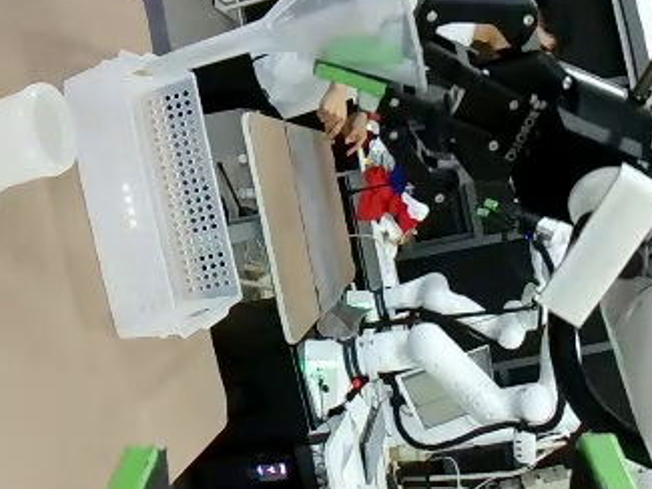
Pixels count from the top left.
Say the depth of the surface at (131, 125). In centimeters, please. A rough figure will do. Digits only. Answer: 67
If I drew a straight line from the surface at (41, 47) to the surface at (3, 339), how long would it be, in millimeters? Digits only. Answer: 294
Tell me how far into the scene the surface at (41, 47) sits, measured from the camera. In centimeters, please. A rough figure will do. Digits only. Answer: 65
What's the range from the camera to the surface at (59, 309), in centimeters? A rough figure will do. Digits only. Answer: 61
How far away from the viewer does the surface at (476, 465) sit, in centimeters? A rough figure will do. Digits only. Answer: 446
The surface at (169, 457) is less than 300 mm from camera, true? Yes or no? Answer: no
